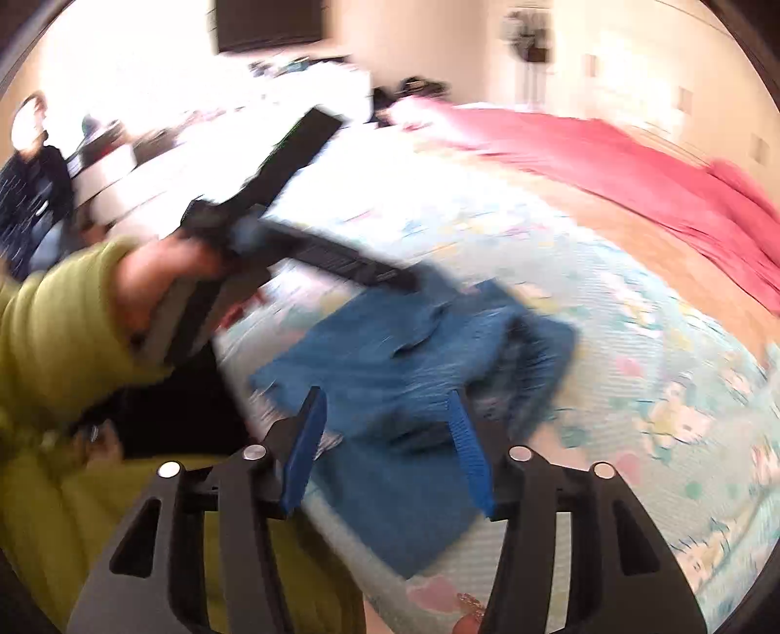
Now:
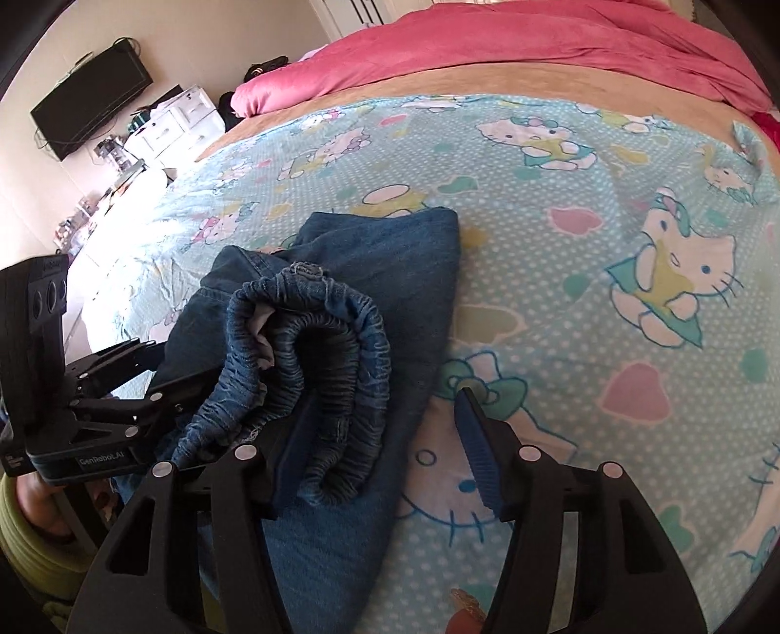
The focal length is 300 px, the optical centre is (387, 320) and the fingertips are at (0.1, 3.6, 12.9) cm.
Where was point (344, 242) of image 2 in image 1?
[506, 316]
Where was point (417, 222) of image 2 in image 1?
[552, 326]
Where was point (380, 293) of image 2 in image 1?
[513, 361]
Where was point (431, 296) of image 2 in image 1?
[542, 378]
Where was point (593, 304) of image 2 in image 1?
[623, 415]
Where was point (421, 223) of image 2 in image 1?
[554, 328]
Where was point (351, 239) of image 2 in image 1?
[511, 316]
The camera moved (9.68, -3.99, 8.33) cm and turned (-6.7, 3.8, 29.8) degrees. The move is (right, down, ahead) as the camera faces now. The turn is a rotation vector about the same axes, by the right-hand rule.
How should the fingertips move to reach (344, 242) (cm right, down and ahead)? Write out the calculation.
Same point in image 1: (506, 316)
Lens distortion: too large to triangulate
Estimated depth ≈ 16.2 cm
Right of the camera ≈ -2.4 cm
Down from the camera ≈ -4.4 cm
Offset = (right, down, depth) - fingertips = (-2.4, -4.4, 16.2) - (0.1, 3.6, 12.9) = (-2.5, -8.0, 3.3) cm
Between the fingers? no
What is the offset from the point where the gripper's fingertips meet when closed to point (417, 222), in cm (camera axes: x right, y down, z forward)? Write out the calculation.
Same point in image 1: (552, 326)
Lens distortion: too large to triangulate
Estimated depth ≈ 15.3 cm
Right of the camera ≈ 1.6 cm
Down from the camera ≈ -5.2 cm
Offset = (right, down, depth) - fingertips = (1.6, -5.2, 15.3) - (0.1, 3.6, 12.9) = (1.5, -8.8, 2.4) cm
Between the fingers? no
